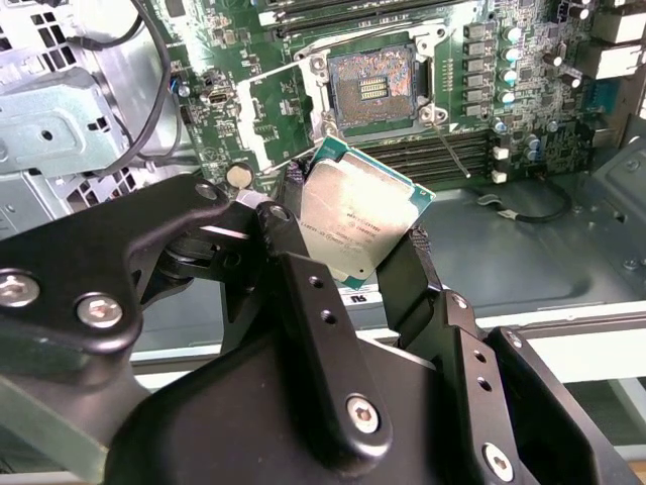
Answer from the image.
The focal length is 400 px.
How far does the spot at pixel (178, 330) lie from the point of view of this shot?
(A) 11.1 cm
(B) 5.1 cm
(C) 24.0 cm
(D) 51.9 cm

(C) 24.0 cm

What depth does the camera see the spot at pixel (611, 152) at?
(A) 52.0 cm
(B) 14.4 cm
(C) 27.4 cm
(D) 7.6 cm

(C) 27.4 cm

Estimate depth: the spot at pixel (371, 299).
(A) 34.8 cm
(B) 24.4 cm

(B) 24.4 cm

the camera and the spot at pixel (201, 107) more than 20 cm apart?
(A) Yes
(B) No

(A) Yes

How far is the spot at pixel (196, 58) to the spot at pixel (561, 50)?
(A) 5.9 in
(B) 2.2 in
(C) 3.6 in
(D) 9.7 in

(D) 9.7 in

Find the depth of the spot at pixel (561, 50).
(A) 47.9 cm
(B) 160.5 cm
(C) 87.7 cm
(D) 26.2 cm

(D) 26.2 cm

